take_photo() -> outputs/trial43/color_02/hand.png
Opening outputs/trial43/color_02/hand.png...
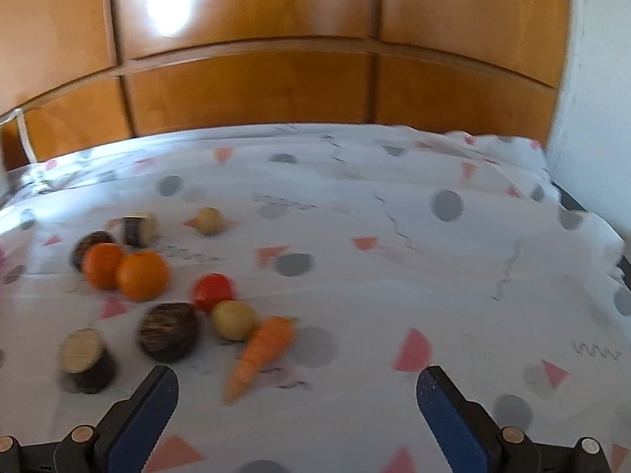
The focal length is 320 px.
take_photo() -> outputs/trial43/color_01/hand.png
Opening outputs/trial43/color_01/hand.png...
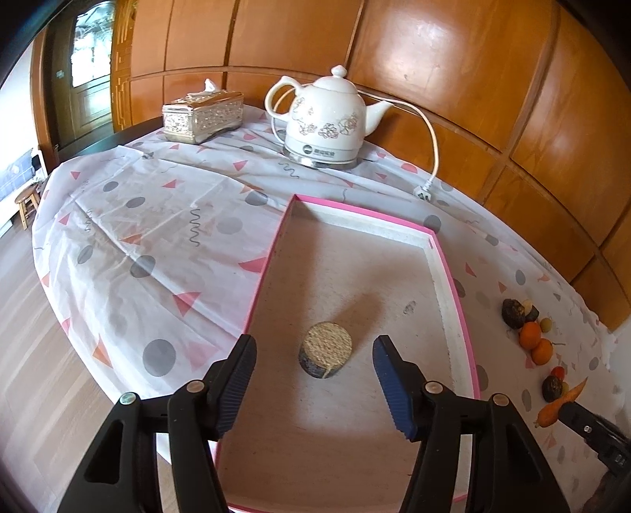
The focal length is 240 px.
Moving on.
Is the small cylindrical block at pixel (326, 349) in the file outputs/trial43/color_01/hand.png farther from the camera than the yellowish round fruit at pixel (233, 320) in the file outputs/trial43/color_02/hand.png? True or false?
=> false
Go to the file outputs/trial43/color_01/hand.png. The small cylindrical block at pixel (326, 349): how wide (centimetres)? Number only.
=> 3.3
